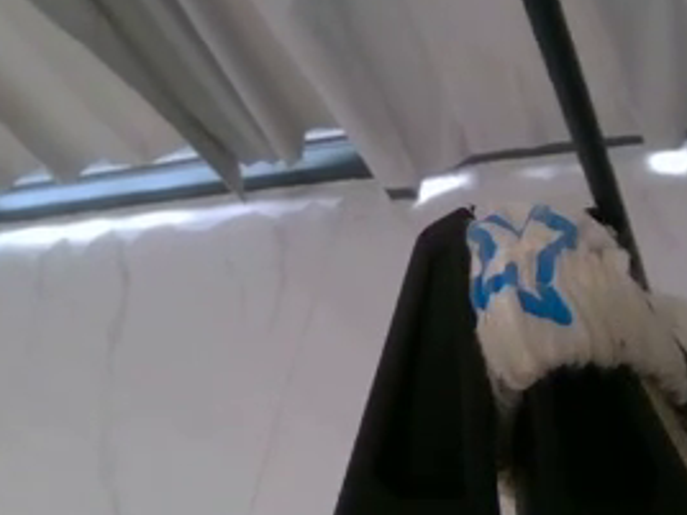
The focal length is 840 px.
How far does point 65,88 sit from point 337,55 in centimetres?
76.5

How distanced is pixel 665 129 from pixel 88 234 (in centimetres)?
144.6

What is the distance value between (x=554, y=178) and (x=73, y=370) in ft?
3.795

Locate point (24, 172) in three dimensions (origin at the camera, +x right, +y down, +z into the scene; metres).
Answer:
(-0.841, -0.223, 2.287)

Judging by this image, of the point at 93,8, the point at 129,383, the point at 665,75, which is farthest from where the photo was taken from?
the point at 129,383

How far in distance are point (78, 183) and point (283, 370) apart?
91.1 cm

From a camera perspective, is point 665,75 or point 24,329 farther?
point 24,329

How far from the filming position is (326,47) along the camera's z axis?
149.7cm

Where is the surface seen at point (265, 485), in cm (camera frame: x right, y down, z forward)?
(-13.7, 41.9, 153.1)

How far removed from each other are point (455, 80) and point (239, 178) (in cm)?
59.9

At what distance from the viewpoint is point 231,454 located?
1.603 m

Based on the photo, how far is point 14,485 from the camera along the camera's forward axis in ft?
5.990

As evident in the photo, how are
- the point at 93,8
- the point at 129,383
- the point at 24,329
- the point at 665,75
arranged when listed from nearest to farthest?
the point at 665,75 → the point at 93,8 → the point at 129,383 → the point at 24,329

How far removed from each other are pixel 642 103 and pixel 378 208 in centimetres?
59.2

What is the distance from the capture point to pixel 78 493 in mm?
1729

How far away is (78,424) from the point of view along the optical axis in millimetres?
1838

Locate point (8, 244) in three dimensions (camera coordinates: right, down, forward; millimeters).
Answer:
(-901, -32, 2340)

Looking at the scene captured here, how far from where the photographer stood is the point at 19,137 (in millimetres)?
2135

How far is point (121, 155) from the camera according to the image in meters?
2.135

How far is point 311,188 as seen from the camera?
1909 millimetres

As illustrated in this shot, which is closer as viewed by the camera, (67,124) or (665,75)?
(665,75)

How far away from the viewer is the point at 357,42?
153.2cm
